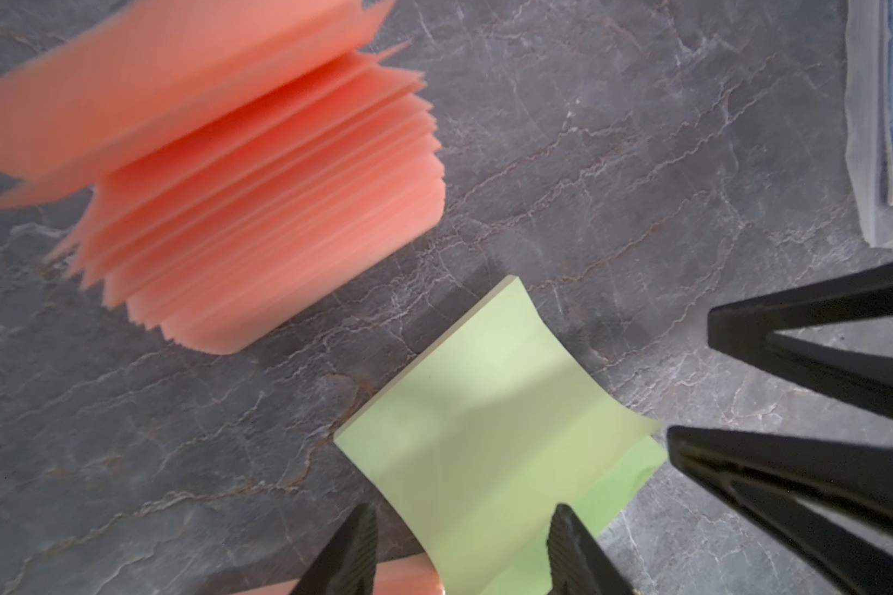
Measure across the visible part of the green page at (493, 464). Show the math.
Real size: about 8.0 cm
Edges: (417, 538), (587, 374)
Size in the image = sqrt((587 - 417)^2 + (538 - 374)^2) = 236 px
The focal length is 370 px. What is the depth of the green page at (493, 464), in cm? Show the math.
Depth = focal length * real size / size in the image = 370 * 8.0 / 236 = 12.5 cm
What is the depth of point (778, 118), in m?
0.164
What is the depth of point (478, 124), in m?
0.134
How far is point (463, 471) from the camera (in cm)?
12.5
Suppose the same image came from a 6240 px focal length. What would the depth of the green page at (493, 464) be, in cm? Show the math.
Depth = focal length * real size / size in the image = 6240 * 8.0 / 236 = 211.5 cm
